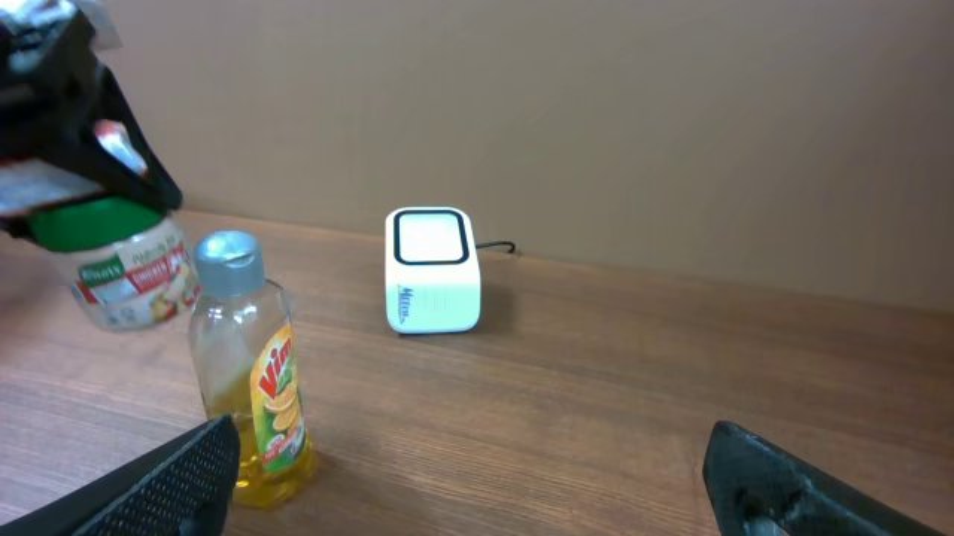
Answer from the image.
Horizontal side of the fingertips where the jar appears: left
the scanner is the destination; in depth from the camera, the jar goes farther
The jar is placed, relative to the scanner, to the left in this shot.
